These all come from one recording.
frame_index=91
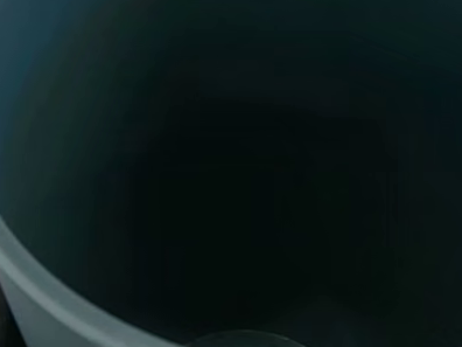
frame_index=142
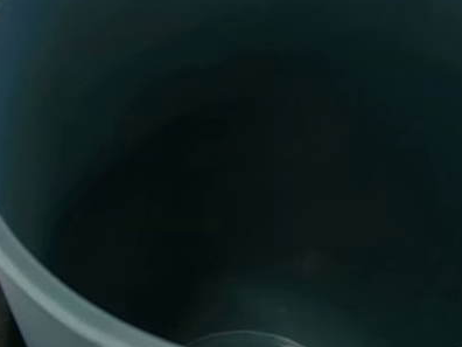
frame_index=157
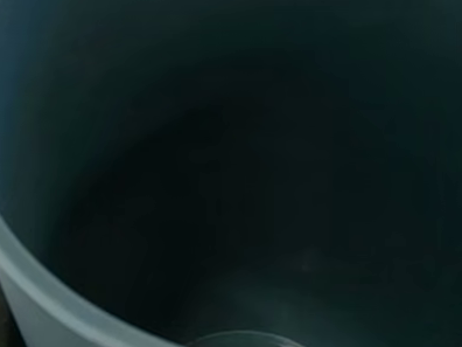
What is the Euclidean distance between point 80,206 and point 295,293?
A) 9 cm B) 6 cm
B) 6 cm
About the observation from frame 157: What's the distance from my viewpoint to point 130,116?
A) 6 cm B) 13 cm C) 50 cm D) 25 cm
B) 13 cm
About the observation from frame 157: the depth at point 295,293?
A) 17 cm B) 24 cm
A) 17 cm
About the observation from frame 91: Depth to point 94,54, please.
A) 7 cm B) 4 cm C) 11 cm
C) 11 cm
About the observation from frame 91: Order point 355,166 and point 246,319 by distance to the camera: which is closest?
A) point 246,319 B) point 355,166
B) point 355,166
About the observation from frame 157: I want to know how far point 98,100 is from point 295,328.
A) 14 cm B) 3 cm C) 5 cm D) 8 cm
D) 8 cm
